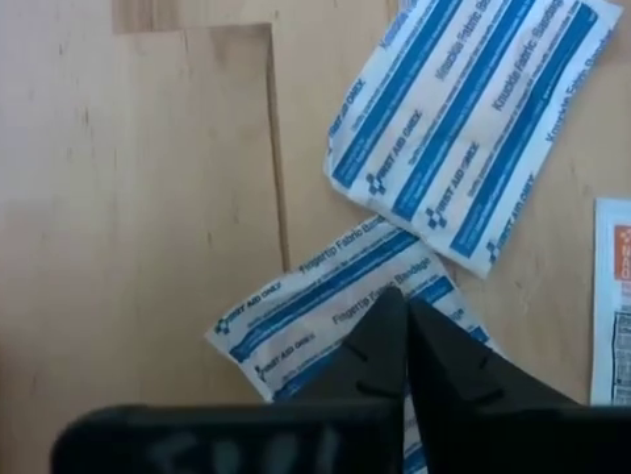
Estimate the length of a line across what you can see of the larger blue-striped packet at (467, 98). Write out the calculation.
True size ~ 5.5 cm
Edges: (374, 51), (554, 143)
Apparent size = sqrt((554 - 374)**2 + (143 - 51)**2) = 202 px
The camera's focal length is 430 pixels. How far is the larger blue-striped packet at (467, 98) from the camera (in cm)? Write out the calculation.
Distance = focal length * true size / apparent size = 430 * 5.5 / 202 = 11.7 cm
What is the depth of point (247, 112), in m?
0.112
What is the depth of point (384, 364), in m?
0.071
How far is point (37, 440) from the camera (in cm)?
10.1
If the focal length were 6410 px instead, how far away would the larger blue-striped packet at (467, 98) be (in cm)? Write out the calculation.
Distance = focal length * true size / apparent size = 6410 * 5.5 / 202 = 174.5 cm
